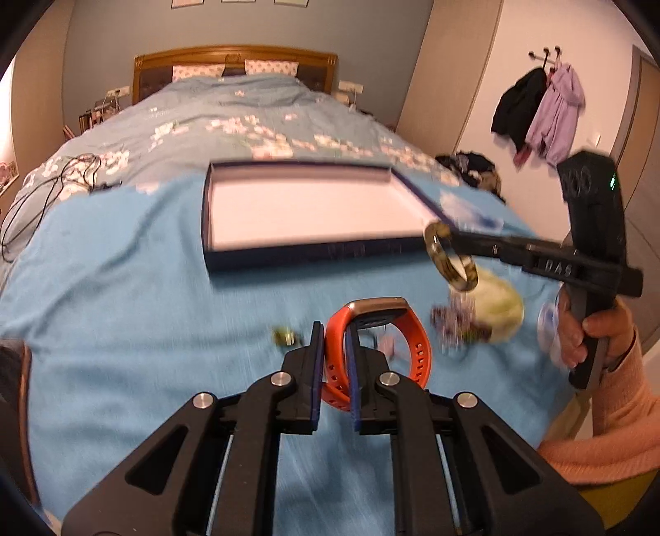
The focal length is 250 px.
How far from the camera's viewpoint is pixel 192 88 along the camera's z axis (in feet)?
4.128

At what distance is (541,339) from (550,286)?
164 mm

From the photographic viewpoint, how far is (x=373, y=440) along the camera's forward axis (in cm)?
13.7

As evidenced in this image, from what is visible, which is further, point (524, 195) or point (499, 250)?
point (524, 195)

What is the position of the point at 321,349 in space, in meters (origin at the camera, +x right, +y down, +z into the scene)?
(-0.005, 0.033, 0.097)

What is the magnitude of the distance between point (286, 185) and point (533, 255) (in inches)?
12.35

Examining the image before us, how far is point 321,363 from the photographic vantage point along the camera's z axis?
87 mm

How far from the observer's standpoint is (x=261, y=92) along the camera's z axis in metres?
1.381

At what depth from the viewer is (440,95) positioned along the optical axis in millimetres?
1805

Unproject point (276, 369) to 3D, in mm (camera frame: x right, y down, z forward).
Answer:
(-39, 71, 162)

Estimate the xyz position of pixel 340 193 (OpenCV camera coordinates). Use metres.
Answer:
(0.010, -0.106, 0.362)

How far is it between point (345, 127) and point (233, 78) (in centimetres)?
115.3

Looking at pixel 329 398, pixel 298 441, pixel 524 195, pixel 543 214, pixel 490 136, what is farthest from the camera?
pixel 490 136

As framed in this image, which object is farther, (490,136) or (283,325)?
(490,136)

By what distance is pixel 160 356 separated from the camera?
0.465 feet

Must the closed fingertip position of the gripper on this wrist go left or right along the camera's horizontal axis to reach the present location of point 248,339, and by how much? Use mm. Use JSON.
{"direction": "left", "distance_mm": 62}

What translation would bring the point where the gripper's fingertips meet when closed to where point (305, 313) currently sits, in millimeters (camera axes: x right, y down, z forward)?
(-22, 4, 72)

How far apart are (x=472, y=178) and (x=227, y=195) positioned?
1668 mm

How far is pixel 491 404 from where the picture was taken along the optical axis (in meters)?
0.165

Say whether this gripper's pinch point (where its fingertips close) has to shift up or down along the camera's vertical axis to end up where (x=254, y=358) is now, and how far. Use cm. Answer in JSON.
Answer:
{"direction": "down", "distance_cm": 3.1}

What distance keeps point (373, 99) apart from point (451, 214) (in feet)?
7.954

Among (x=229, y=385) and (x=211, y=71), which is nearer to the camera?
(x=229, y=385)

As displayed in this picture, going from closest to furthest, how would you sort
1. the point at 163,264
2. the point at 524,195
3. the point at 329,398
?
the point at 329,398 → the point at 163,264 → the point at 524,195

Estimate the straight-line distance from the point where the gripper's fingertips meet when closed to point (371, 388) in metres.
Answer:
0.059

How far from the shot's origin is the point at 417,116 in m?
2.156

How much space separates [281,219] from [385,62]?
102.84 inches

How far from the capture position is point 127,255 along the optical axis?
0.193m
